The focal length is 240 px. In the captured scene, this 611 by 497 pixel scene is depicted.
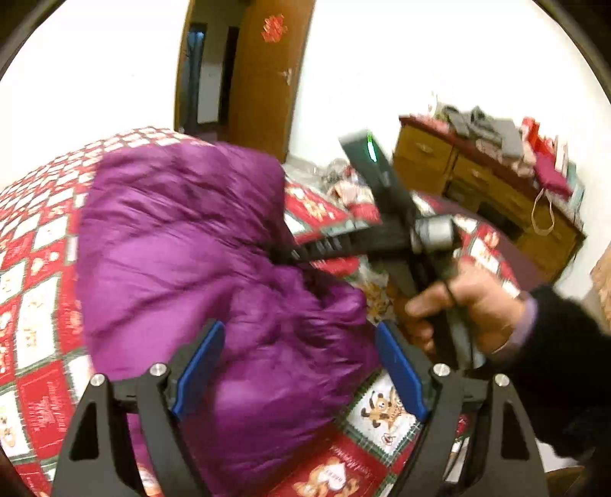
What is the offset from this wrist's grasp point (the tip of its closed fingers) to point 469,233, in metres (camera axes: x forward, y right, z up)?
(0.286, 0.374, 0.096)

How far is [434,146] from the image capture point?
875 millimetres

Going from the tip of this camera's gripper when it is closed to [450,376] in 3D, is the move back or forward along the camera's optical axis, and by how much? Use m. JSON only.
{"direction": "back", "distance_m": 0.065}

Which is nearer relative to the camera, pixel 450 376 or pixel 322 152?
pixel 450 376

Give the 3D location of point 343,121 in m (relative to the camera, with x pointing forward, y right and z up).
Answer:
(1.700, 0.376, 1.165)

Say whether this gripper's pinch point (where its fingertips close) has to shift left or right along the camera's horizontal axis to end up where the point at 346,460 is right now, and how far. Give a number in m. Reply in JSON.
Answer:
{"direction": "right", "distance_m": 0.051}

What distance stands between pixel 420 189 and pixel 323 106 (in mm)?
1314

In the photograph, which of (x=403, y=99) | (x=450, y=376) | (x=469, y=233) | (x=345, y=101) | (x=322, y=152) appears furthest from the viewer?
(x=322, y=152)

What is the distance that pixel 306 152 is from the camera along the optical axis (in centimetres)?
215.1

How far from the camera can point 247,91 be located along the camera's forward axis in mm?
2161

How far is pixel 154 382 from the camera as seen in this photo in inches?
2.48

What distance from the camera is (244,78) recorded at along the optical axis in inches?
82.14

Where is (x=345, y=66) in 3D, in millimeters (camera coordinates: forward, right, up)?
(1411, 377, 1588)

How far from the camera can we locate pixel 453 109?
0.898 metres

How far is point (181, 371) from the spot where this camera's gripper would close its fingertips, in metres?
0.072

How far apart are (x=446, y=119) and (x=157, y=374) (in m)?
1.519

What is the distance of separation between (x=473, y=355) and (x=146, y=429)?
0.689ft

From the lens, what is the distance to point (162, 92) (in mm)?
1442

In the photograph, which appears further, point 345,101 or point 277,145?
point 277,145

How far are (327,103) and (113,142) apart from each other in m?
1.729

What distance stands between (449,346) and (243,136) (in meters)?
3.035

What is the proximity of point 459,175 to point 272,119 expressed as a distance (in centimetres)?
192.4

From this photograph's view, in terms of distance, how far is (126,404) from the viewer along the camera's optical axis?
0.056 metres

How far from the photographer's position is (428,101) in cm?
109.1

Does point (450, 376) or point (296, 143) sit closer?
point (450, 376)

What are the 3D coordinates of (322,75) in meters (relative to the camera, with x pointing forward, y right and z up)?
(1.605, 0.209, 1.645)

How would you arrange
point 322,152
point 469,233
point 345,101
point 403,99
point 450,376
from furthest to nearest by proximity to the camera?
1. point 322,152
2. point 345,101
3. point 403,99
4. point 469,233
5. point 450,376
